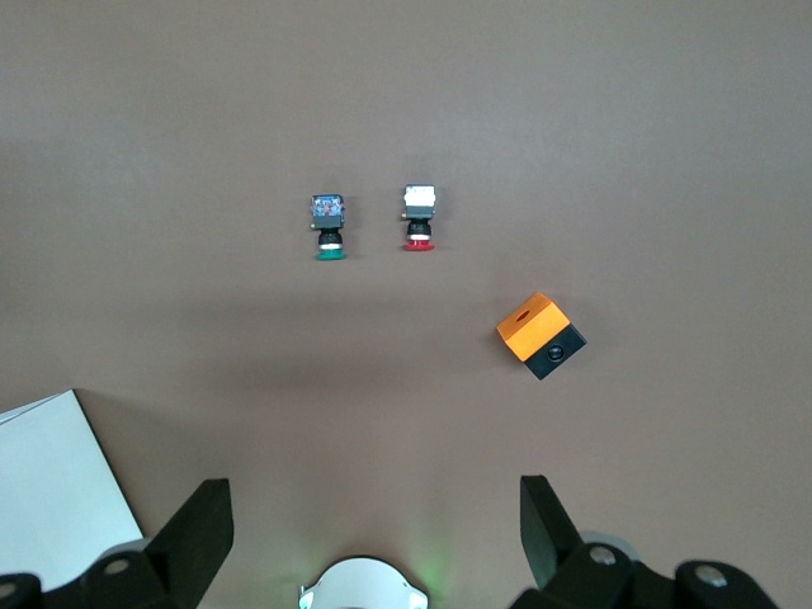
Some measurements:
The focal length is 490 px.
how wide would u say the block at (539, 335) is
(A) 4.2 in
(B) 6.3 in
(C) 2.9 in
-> (C) 2.9 in
